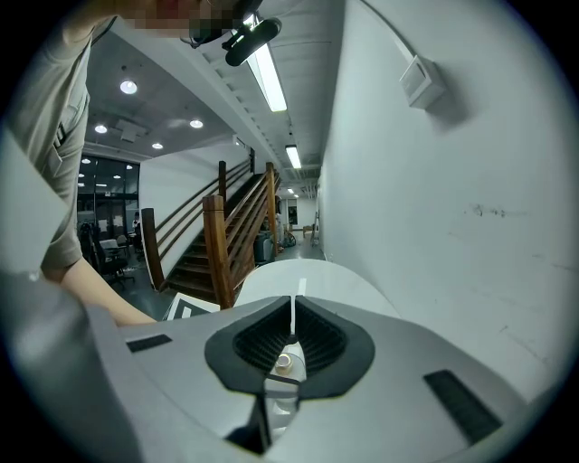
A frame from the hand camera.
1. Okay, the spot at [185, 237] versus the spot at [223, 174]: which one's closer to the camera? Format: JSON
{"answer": "spot at [185, 237]"}
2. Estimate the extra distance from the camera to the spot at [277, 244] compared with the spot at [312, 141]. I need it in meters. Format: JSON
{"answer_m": 0.84}
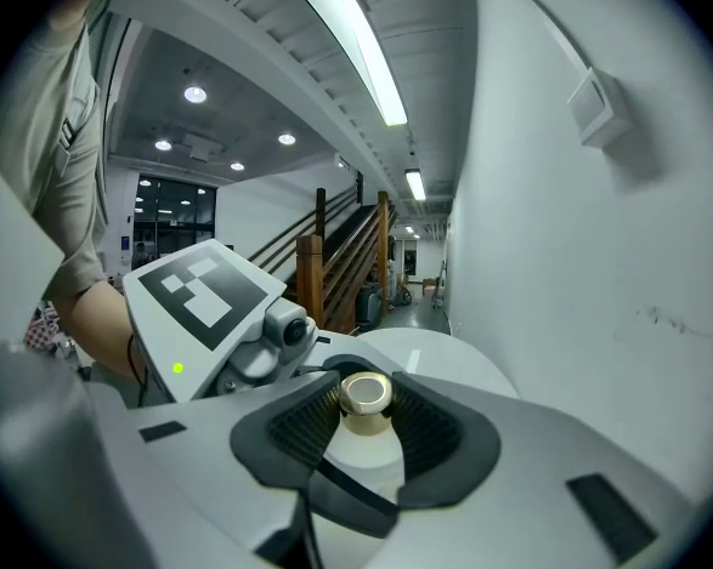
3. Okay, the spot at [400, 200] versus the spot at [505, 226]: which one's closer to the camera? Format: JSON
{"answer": "spot at [505, 226]"}
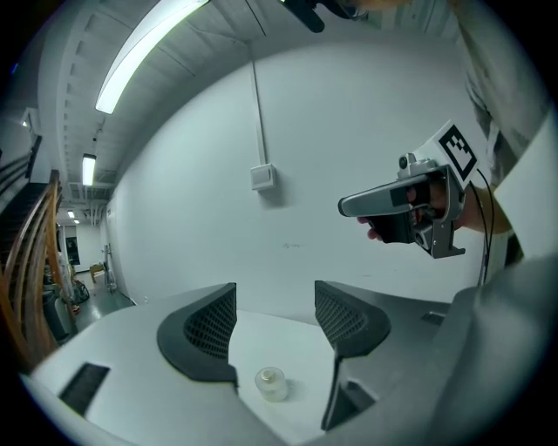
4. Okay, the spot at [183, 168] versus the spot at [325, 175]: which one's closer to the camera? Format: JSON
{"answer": "spot at [325, 175]"}
